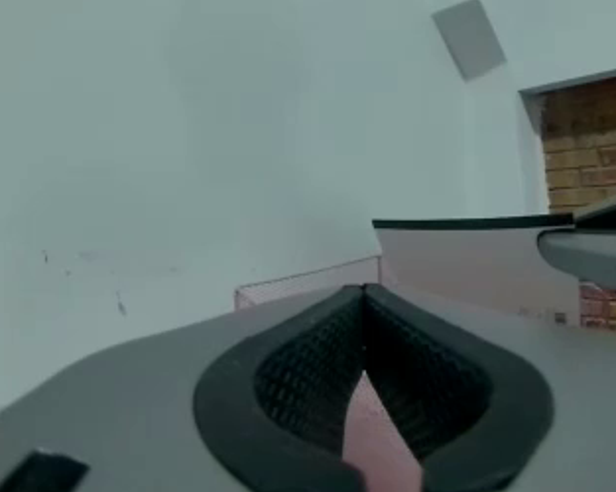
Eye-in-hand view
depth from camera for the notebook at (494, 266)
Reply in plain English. Measured from the camera, the notebook at (494, 266) is 0.234 meters away.
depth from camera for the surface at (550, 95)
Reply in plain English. Measured from the camera, the surface at (550, 95) is 0.631 meters away.
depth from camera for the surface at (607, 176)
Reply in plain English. Measured from the camera, the surface at (607, 176) is 0.564 meters away.
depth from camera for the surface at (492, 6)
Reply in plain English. Measured from the camera, the surface at (492, 6) is 0.502 meters away.
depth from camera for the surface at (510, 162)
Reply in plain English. Measured from the camera, the surface at (510, 162) is 0.635 meters away.
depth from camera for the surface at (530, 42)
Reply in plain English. Measured from the camera, the surface at (530, 42) is 0.529 meters away.
